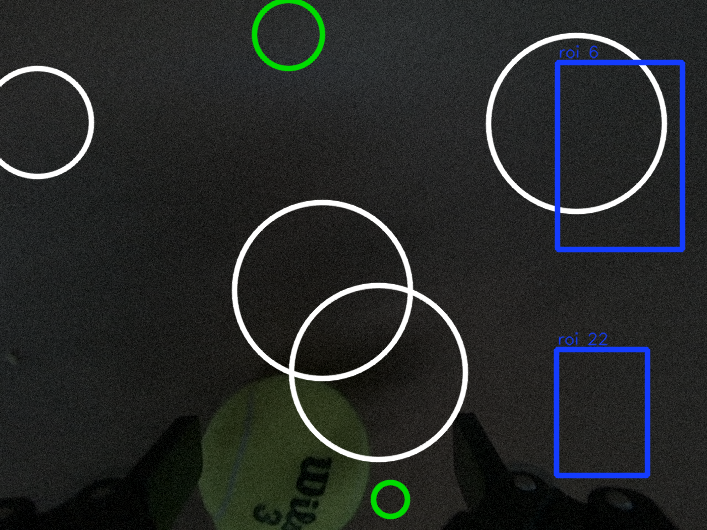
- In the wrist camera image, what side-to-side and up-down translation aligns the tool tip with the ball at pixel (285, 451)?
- 0.014 meters left / 0.002 meters down
